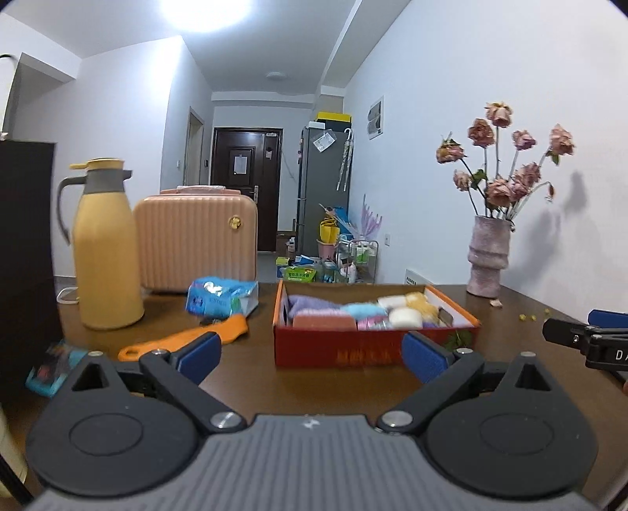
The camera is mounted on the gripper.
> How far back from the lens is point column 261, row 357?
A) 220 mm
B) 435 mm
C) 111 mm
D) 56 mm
B) 435 mm
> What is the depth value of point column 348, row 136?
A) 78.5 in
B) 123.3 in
B) 123.3 in
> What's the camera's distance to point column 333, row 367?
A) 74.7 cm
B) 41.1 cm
B) 41.1 cm
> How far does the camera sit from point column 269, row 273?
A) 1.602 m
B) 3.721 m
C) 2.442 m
B) 3.721 m
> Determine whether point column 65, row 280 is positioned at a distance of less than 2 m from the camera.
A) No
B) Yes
A) No
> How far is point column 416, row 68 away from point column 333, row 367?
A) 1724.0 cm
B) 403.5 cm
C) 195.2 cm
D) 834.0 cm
C) 195.2 cm
